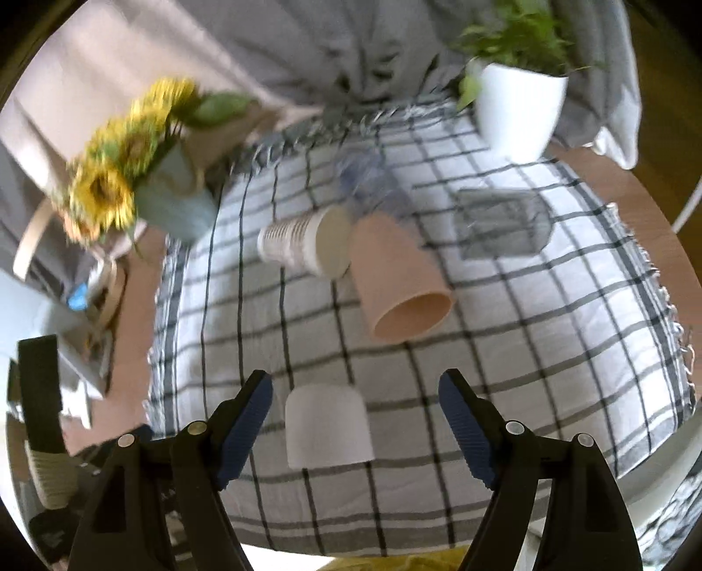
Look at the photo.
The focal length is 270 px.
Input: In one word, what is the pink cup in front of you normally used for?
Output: Drinking
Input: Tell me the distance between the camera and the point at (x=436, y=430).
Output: 20.5 centimetres
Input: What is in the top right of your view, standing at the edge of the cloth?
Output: A green plant in a white pot
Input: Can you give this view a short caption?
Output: Several cups lie on a checked cloth between a pot of greenery and some sunflowers.
